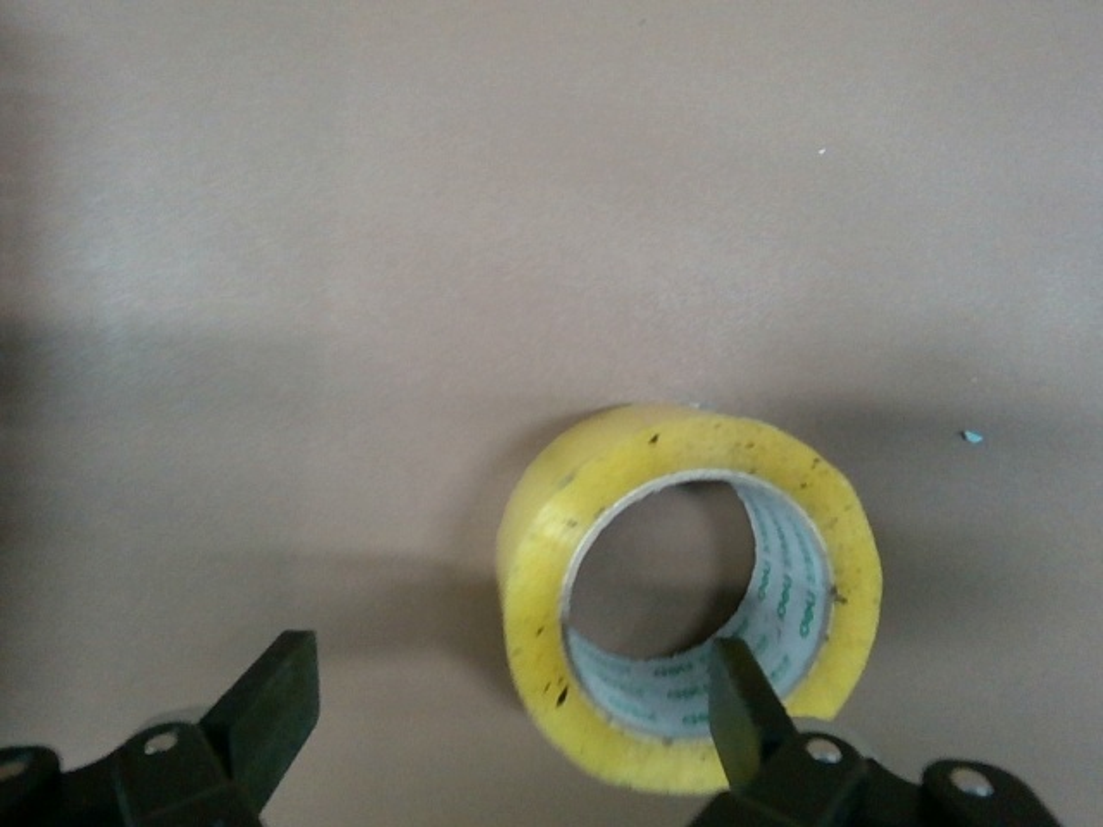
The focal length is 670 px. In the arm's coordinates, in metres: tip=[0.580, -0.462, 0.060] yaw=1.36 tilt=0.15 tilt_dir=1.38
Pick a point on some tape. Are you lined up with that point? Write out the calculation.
Tape: pixel (626, 719)
Where the gripper would land: (514, 668)
Offset right in the picture ≈ 0.030 m
Offset up in the picture ≈ -0.019 m
Picture right, in the arm's axes = (cos(yaw), sin(yaw)) = (cos(1.36), sin(1.36)) = (0.209, 0.978)
Picture up, in the arm's axes = (-sin(yaw), cos(yaw)) = (-0.978, 0.209)
Move = offset right × picture right + offset up × picture up = 0.030 × (0.209, 0.978) + (-0.019) × (-0.978, 0.209) = (0.025, 0.025) m
Target = tip + move = (0.580, -0.462) + (0.025, 0.025) = (0.605, -0.437) m
Length of the move = √(0.025² + 0.025²) = 0.035 m
Lined up (within 0.02 m)? 0.035 ≥ 0.02, so no
